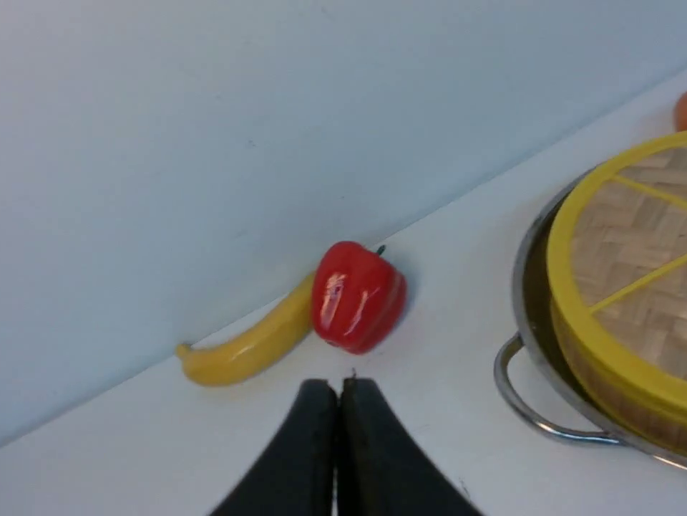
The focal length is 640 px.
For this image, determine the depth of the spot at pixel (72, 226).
Roughly 501mm from the viewpoint.
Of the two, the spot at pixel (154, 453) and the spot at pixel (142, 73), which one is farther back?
That would be the spot at pixel (154, 453).
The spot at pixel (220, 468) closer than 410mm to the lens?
No
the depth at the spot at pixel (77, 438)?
588mm from the camera.
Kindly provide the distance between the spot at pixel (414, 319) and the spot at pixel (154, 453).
Roughly 250mm.
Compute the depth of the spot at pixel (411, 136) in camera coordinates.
The camera is 572mm from the spot at pixel (411, 136).
